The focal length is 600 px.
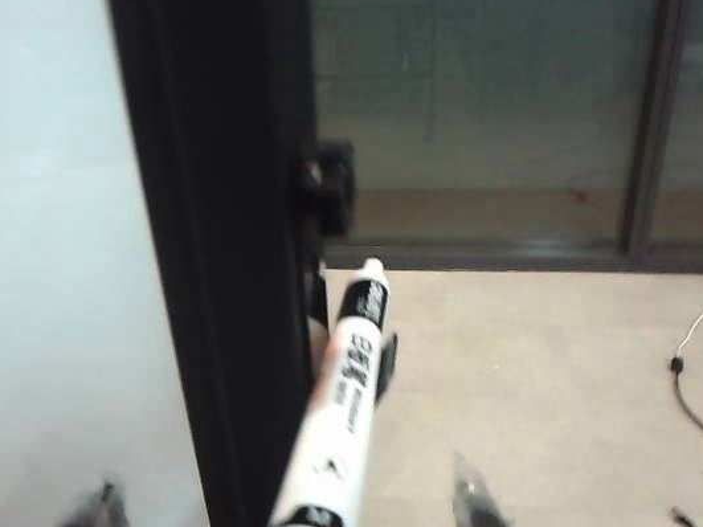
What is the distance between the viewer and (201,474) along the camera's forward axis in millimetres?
176

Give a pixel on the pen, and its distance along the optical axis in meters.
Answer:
(335,428), 0.125 meters

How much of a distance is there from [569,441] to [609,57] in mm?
1014

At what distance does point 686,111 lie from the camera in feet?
5.327

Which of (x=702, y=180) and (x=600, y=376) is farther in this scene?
(x=702, y=180)

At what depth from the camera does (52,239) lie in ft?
0.481

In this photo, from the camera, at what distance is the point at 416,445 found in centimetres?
123.6

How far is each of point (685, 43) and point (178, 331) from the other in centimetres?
175.5

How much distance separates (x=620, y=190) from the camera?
177.8cm

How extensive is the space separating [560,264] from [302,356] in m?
1.821

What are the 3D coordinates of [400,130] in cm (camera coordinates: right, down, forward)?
(14.3, -38.9, 175.7)

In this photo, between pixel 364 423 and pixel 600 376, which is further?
pixel 600 376

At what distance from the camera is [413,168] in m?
1.807

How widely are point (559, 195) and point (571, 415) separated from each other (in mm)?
744

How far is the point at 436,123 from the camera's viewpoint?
174.0cm

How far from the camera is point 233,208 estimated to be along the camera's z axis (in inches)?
4.76

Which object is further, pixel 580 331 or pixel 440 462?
pixel 580 331

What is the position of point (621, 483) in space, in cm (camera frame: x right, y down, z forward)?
(50.2, 41.0, 113.4)
